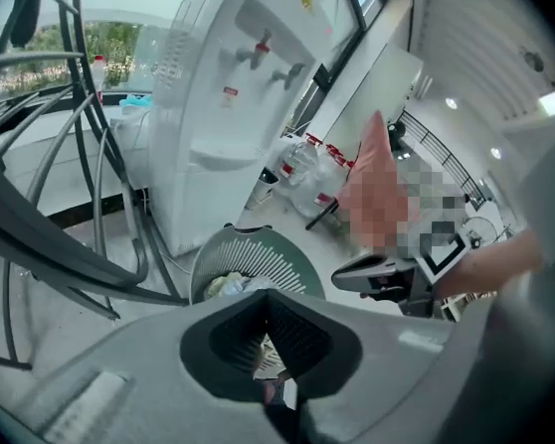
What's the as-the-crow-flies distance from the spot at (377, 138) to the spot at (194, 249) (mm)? 1062mm
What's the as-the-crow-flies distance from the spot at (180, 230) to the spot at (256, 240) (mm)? 239mm
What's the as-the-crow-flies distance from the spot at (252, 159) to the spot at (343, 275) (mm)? 335mm
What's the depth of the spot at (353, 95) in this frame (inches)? 46.7in
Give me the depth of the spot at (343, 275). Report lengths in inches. 8.5in
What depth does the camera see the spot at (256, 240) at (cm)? 46.2cm
